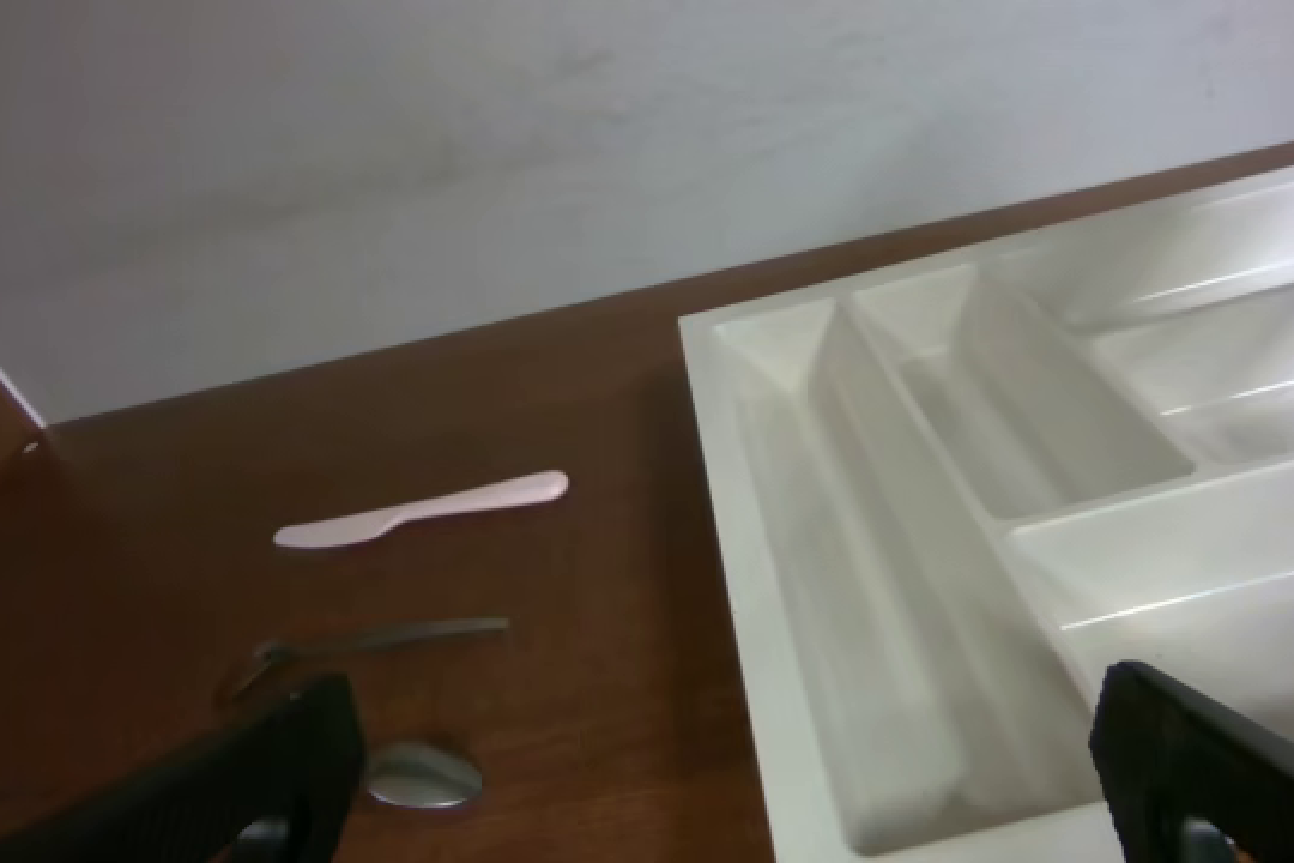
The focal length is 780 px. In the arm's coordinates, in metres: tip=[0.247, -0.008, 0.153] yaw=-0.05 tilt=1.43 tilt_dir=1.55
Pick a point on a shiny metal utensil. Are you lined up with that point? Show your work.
Shiny metal utensil: at (420, 777)
Going straight down, the gripper lands: below the image
Gap right in the image ≈ -0.146 m
Gap up in the image ≈ 0.101 m
Image right, in the arm's axes = (cos(yaw), sin(yaw)) = (cos(-0.05), sin(-0.05)) = (0.999, -0.050)
Image up, in the arm's axes = (-sin(yaw), cos(yaw)) = (0.050, 0.999)
Move = gap right * image right + gap up * image up = -0.146 * (0.999, -0.050) + 0.101 * (0.050, 0.999) = (-0.141, 0.108) m
Target = tip + move = (0.247, -0.008) + (-0.141, 0.108) = (0.106, 0.100) m
Length of the move = sqrt((-0.141)^2 + 0.108^2) = 0.178 m
Lined up (within 0.02 m)? 0.178 >= 0.02, so no
